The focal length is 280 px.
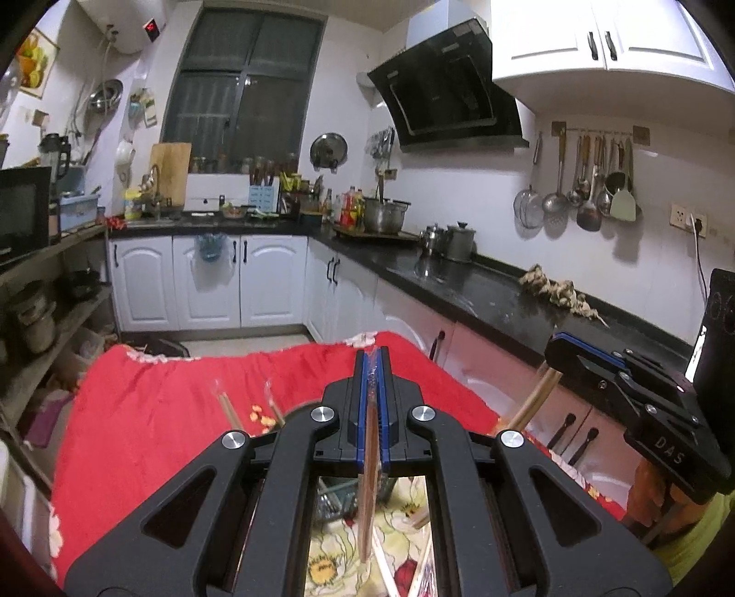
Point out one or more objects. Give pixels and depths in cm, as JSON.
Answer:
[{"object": "red floral tablecloth", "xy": [152, 413], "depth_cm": 35.3}]

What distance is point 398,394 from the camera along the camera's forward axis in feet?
0.295

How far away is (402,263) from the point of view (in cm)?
101.2

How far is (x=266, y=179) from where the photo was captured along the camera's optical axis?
192.8cm

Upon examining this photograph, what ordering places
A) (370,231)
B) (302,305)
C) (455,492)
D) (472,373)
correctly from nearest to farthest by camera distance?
(455,492)
(472,373)
(370,231)
(302,305)

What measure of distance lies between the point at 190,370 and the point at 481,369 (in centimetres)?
64.4

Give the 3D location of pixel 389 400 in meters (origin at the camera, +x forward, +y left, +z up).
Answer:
(0.085, -0.007, -0.034)

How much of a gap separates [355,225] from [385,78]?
0.949 meters

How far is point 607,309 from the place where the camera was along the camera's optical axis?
71.1 centimetres

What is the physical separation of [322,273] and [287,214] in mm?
753

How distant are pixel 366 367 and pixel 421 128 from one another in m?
1.616

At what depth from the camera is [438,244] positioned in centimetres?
127.9

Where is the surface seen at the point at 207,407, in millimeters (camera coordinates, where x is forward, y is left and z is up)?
(416, 284, -204)

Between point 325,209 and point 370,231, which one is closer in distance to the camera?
point 370,231

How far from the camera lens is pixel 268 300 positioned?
5.584 ft

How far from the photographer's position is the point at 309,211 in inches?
78.40

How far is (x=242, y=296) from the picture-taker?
5.286 ft

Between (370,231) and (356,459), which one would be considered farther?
(370,231)
